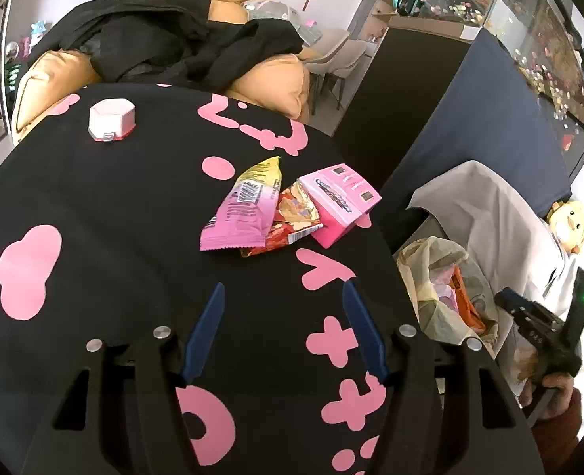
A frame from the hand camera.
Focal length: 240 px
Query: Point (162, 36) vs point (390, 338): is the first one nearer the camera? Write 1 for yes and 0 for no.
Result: 0
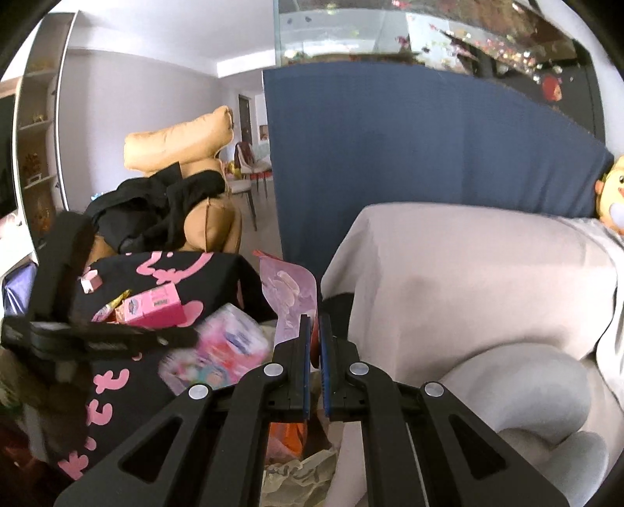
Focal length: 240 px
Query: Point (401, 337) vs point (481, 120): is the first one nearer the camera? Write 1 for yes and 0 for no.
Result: 1
